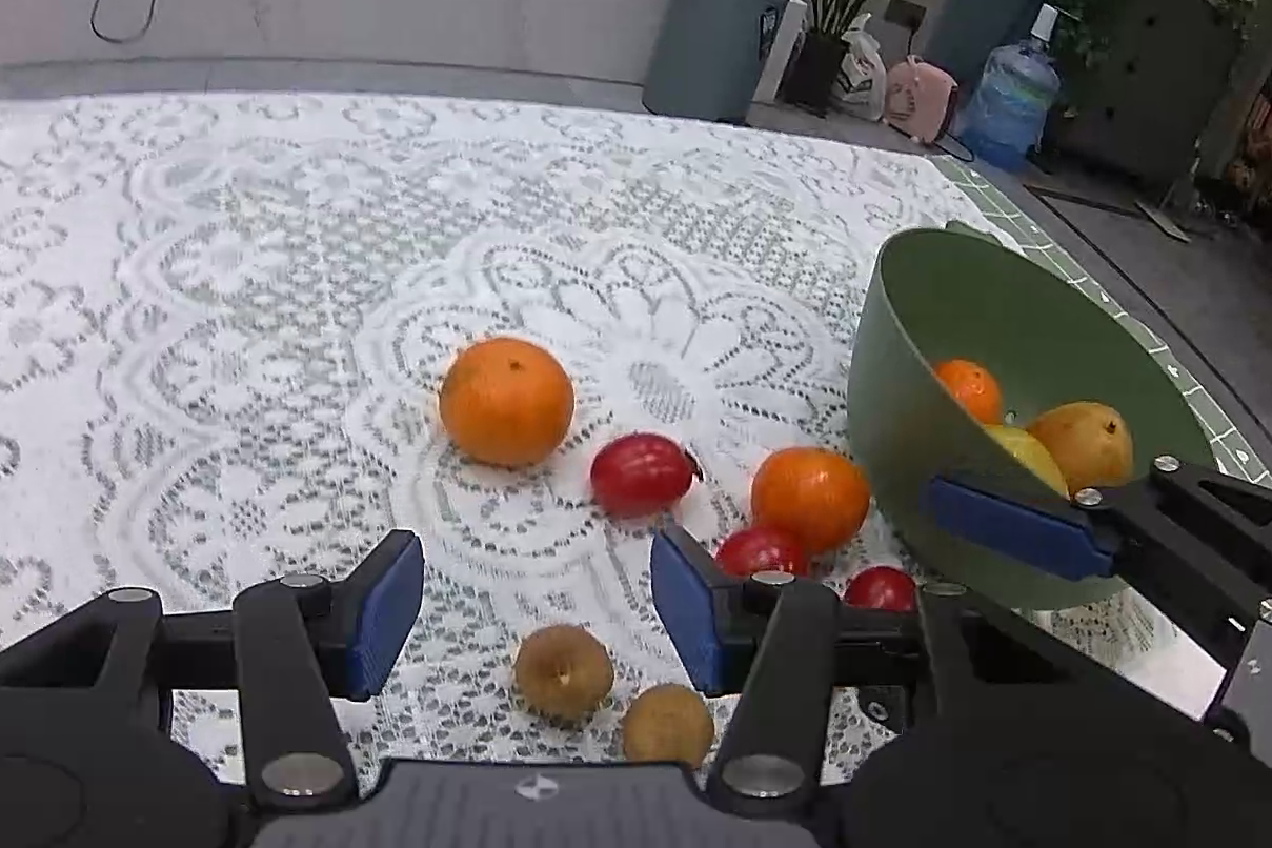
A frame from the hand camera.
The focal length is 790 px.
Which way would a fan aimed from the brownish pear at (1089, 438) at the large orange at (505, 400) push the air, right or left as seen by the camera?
left

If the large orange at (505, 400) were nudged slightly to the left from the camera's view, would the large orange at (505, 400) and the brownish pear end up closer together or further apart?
further apart

